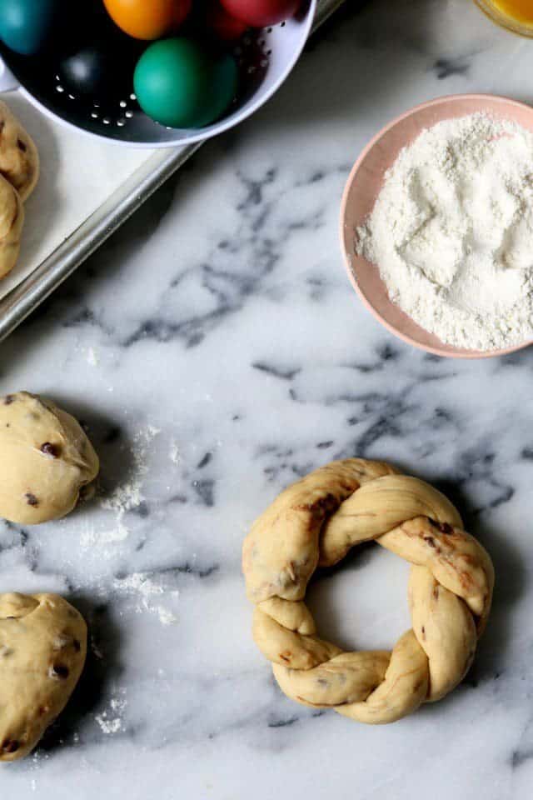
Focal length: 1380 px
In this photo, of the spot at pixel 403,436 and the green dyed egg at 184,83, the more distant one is the spot at pixel 403,436.
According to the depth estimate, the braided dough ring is 74.1 centimetres from the camera.
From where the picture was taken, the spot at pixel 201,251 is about 76.9 centimetres away.
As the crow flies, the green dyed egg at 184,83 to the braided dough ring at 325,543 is 25.1 centimetres.
